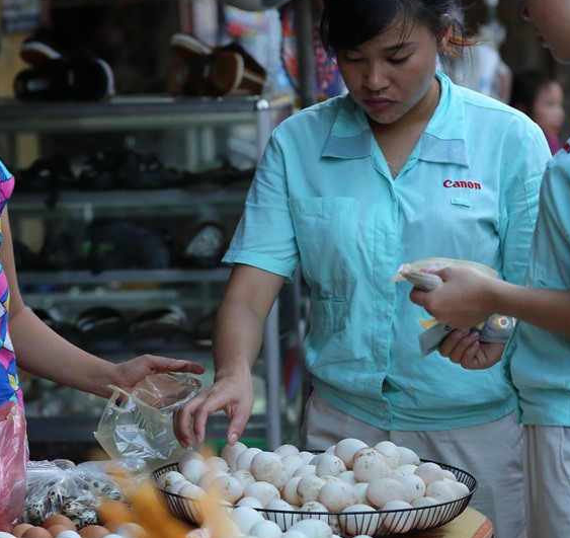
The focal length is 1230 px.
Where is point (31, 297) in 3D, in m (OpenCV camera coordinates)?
(-1.05, 0.12, 5.07)

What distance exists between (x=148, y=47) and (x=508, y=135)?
500 centimetres

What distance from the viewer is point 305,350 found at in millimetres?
2788

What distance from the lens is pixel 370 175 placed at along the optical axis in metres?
2.70

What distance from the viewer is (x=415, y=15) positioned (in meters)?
2.51

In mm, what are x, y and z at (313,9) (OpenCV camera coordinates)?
(113, -1045, 5008)

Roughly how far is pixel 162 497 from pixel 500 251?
3.28ft

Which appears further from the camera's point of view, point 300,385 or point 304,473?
point 300,385

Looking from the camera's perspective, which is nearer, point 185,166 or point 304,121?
point 304,121

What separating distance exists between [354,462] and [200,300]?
3048 mm

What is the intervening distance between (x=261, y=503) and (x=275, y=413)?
2633 mm

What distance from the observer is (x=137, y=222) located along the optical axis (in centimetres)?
519

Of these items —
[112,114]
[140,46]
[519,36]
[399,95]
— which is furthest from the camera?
[519,36]

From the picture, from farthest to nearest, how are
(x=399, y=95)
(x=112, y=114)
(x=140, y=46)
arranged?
(x=140, y=46) > (x=112, y=114) > (x=399, y=95)

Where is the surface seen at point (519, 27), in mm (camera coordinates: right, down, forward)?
(1646, -1689, 8777)

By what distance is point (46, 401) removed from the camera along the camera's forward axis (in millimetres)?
5012

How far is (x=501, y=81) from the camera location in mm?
6591

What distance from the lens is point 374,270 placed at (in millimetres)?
2655

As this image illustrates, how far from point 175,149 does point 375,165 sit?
3.25m

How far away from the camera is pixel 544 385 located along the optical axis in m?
2.18

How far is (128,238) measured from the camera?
4.88 metres

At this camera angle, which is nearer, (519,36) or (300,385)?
(300,385)

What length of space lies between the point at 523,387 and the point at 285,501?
0.48 m
